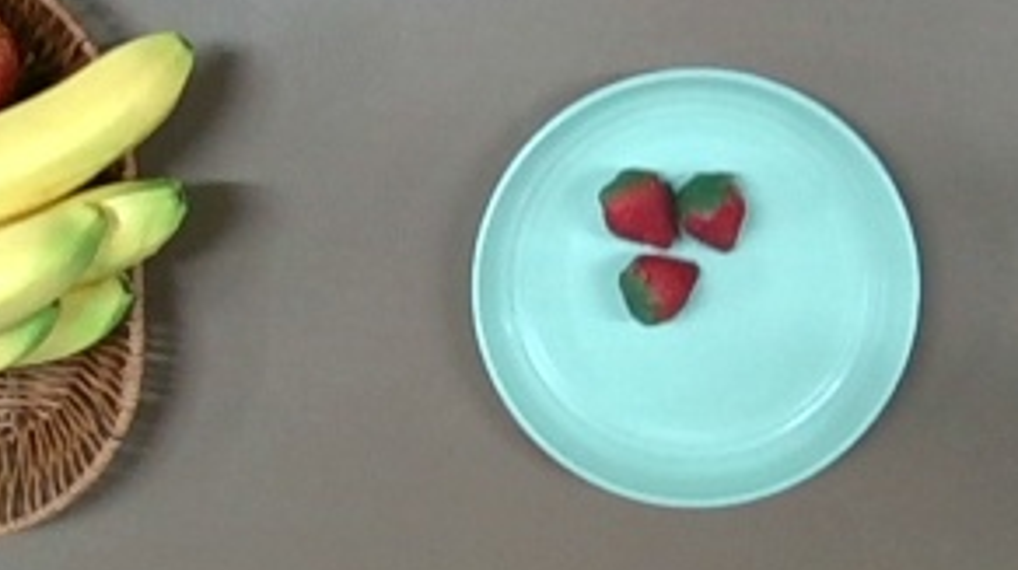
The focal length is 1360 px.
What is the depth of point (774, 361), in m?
0.628
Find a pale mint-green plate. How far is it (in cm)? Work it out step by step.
Location: (722, 407)
Edge pixels: (474, 288), (918, 288)
Apparent size = 918 − 474 = 444 px
Actual size ≈ 19.9 cm
Depth = focal length × actual size / apparent size = 1360 × 19.9 / 444 = 61.0 cm
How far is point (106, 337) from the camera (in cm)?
62.9
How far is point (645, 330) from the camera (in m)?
0.631
